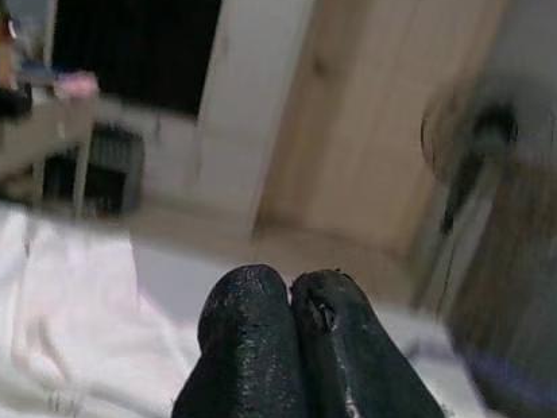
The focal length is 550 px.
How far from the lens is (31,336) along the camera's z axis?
0.384 metres

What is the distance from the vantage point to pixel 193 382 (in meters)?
0.068

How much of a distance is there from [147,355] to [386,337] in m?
0.342

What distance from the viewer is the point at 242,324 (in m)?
0.073

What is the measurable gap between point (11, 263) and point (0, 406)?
0.203 metres

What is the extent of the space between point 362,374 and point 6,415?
29.6cm

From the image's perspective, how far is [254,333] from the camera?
0.237ft

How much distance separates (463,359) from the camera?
0.581m

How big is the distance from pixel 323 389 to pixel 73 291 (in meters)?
0.440

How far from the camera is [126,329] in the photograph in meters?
0.407

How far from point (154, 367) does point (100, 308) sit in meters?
0.081

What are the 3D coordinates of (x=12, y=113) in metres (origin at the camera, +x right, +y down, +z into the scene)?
(-0.445, -0.160, 0.905)

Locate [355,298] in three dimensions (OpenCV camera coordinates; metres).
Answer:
(0.011, 0.014, 0.082)

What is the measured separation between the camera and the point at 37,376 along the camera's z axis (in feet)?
1.114

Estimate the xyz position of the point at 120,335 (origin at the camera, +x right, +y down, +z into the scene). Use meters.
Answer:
(-0.119, 0.095, 0.401)

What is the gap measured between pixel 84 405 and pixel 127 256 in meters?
0.269

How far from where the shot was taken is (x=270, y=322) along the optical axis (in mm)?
76

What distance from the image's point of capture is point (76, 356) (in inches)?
14.59
